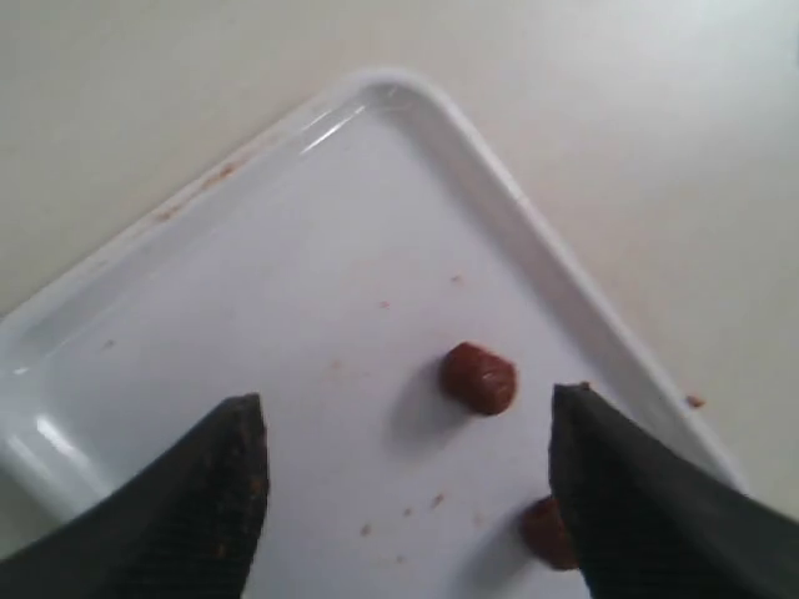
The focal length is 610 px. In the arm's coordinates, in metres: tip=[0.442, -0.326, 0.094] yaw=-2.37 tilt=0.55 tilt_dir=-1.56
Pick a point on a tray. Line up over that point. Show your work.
Tray: pixel (365, 240)
Where the gripper would land: (284, 369)
Offset right in the image: about 0.030 m
Offset up in the image: about 0.047 m
Image right, in the arm's axes = (cos(yaw), sin(yaw)) = (cos(-2.37), sin(-2.37)) = (-0.717, -0.697)
Image up, in the arm's axes = (-sin(yaw), cos(yaw)) = (0.697, -0.717)
Move = offset right * image right + offset up * image up = 0.030 * (-0.717, -0.697) + 0.047 * (0.697, -0.717) = (0.011, -0.055) m
New position = tip + move = (0.442, -0.326) + (0.011, -0.055) = (0.453, -0.381) m
Length of the move = sqrt(0.011^2 + (-0.055)^2) = 0.056 m
Already lined up (within 0.02 m)? 0.056 >= 0.02, so no
